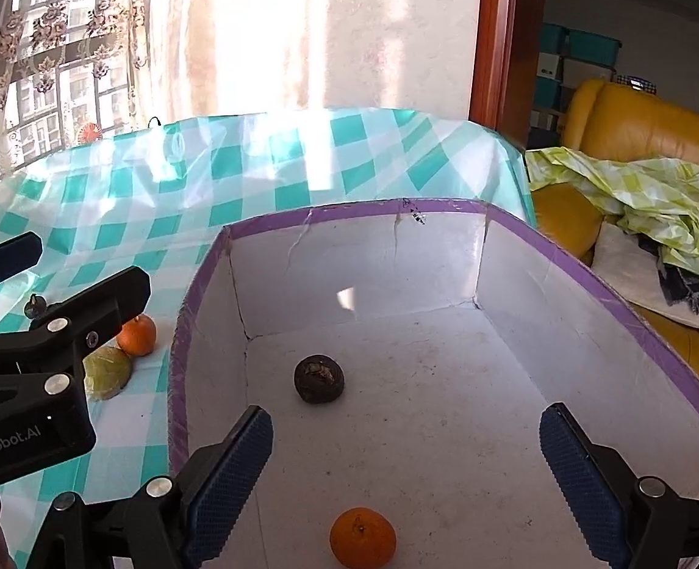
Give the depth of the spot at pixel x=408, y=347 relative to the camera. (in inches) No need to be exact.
approximately 13in
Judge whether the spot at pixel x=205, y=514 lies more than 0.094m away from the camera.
nope
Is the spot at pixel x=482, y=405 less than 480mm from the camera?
yep
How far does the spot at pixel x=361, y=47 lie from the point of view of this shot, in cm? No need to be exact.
approximately 83cm
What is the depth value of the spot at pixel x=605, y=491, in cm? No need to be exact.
approximately 6cm
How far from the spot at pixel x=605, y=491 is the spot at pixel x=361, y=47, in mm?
approximately 1012mm
